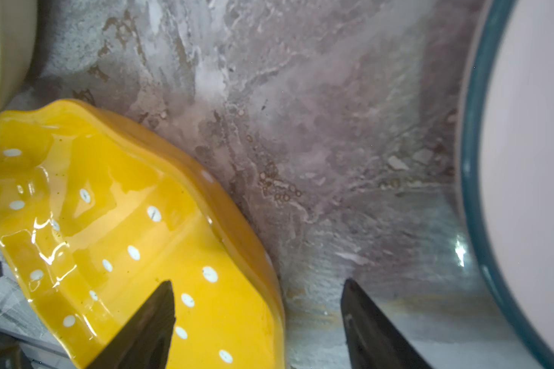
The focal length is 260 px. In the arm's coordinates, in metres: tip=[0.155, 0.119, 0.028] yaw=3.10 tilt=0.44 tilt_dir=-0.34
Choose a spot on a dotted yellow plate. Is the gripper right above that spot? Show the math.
Dotted yellow plate: at (113, 217)
Spot straight below the gripper: (271, 258)
Gap right in the picture ~ -0.088 m
Gap up in the picture ~ 0.000 m
Picture right, in the arm's axes = (cos(yaw), sin(yaw)) = (cos(3.10), sin(3.10)) = (-0.999, 0.042)
Picture up, in the arm's axes = (-sin(yaw), cos(yaw)) = (-0.042, -0.999)
Move = gap right * picture right + gap up * picture up = -0.088 * (-0.999, 0.042) + 0.000 * (-0.042, -0.999) = (0.088, -0.004) m
Goal = tip + move = (0.155, 0.119) + (0.088, -0.004) = (0.243, 0.115) m
Distance to move = sqrt(0.088**2 + (-0.004)**2) = 0.088 m
Lined up (within 0.02 m)? 0.088 >= 0.02, so no
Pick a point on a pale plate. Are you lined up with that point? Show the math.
Pale plate: at (540, 206)
Spot straight below the gripper: (271, 258)
Gap right in the picture ~ 0.073 m
Gap up in the picture ~ 0.044 m
Picture right, in the arm's axes = (cos(yaw), sin(yaw)) = (cos(3.10), sin(3.10)) = (-0.999, 0.042)
Picture up, in the arm's axes = (-sin(yaw), cos(yaw)) = (-0.042, -0.999)
Move = gap right * picture right + gap up * picture up = 0.073 * (-0.999, 0.042) + 0.044 * (-0.042, -0.999) = (-0.075, -0.041) m
Goal = tip + move = (0.155, 0.119) + (-0.075, -0.041) = (0.080, 0.078) m
Distance to move = sqrt((-0.075)**2 + (-0.041)**2) = 0.085 m
Lined up (within 0.02 m)? 0.085 >= 0.02, so no
